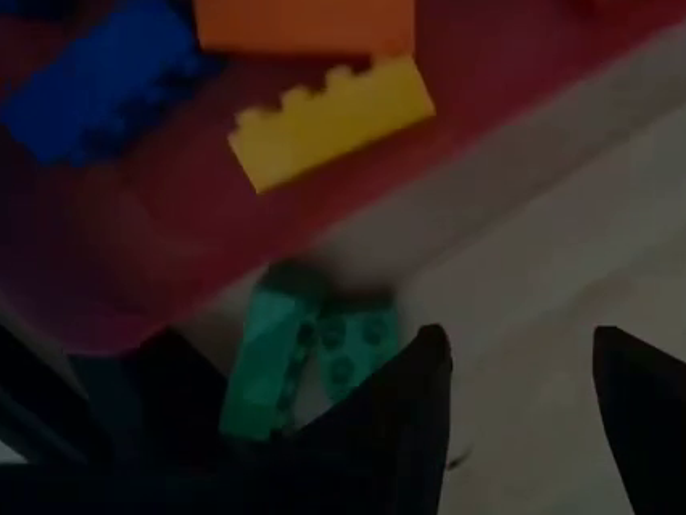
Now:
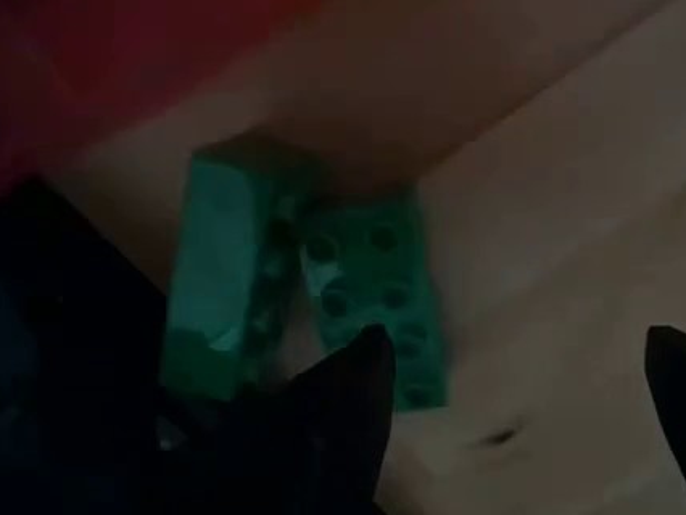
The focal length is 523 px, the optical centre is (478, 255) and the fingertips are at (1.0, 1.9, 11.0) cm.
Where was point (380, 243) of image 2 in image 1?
[369, 340]
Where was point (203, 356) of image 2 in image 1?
[252, 411]
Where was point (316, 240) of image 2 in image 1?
[328, 336]
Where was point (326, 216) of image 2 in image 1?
[334, 322]
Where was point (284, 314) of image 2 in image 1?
[299, 386]
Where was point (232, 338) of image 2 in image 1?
[272, 398]
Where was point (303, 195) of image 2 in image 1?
[319, 306]
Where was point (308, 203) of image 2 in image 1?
[322, 310]
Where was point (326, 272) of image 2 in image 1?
[333, 355]
